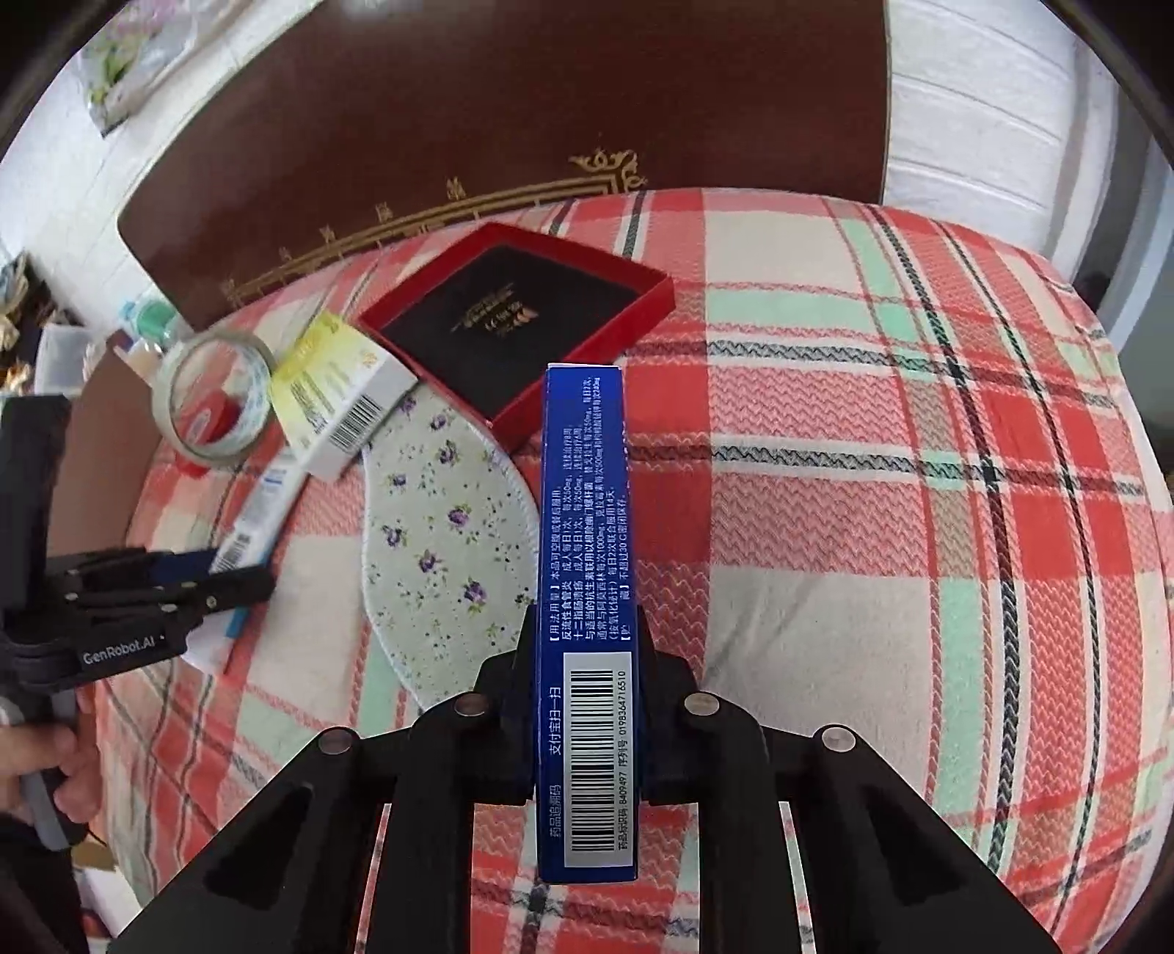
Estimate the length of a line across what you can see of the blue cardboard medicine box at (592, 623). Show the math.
Physical span: about 1.9 cm
Endpoints: (536, 623), (638, 623)
Apparent span = 638 - 536 = 102 px
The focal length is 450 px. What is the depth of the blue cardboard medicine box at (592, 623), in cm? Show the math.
Depth = focal length * physical span / apparent span = 450 * 1.9 / 102 = 8.4 cm
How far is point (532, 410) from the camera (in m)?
0.177
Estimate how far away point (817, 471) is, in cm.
14.0
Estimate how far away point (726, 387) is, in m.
0.166
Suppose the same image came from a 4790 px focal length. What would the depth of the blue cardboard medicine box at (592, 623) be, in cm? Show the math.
Depth = focal length * physical span / apparent span = 4790 * 1.9 / 102 = 89.2 cm
